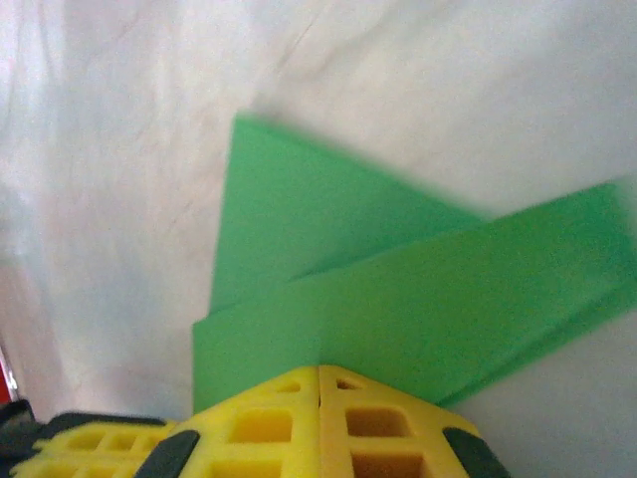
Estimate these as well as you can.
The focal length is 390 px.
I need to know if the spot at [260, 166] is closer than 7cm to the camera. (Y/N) N.
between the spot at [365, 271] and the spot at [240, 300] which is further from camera The spot at [240, 300].
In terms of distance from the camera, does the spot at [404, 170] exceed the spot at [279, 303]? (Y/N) N.
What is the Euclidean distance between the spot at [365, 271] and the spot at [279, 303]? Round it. Around 3cm.
